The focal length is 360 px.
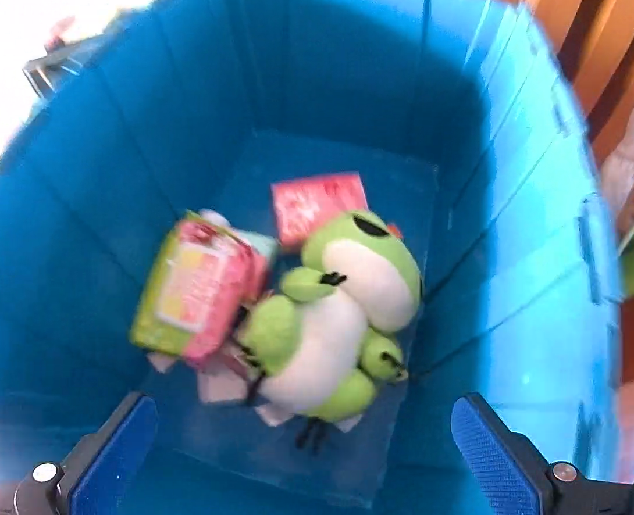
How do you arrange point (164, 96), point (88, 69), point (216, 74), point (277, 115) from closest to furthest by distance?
point (88, 69)
point (164, 96)
point (216, 74)
point (277, 115)

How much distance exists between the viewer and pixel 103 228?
0.989ft

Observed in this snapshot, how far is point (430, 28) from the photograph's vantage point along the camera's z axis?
347 mm

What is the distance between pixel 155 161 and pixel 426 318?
1.125ft

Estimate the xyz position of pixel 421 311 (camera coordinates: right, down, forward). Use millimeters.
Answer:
(120, 61, 395)

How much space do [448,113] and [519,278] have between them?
311 mm

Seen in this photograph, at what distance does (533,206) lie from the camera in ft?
0.687

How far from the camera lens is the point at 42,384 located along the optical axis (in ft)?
0.768

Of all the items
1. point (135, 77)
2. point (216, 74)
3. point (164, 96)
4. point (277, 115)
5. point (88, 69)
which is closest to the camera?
point (88, 69)

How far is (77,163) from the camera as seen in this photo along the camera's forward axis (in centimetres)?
25.3

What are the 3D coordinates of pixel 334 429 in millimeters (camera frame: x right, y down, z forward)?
(19, 183, 352)

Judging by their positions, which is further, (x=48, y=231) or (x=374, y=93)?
(x=374, y=93)

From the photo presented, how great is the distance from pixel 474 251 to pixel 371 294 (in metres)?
0.100

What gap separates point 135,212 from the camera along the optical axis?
34.2 centimetres

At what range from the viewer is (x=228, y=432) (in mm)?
351

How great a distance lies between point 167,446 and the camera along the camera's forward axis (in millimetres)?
341

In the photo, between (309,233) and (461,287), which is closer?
(461,287)

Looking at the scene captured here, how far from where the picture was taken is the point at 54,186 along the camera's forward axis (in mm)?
233

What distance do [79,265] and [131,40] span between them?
223mm

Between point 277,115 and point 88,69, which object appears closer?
point 88,69

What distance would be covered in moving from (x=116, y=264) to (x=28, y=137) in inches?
6.53

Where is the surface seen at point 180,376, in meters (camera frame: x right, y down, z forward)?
(-0.159, 0.137, 0.380)

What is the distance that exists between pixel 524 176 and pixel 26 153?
0.373 m
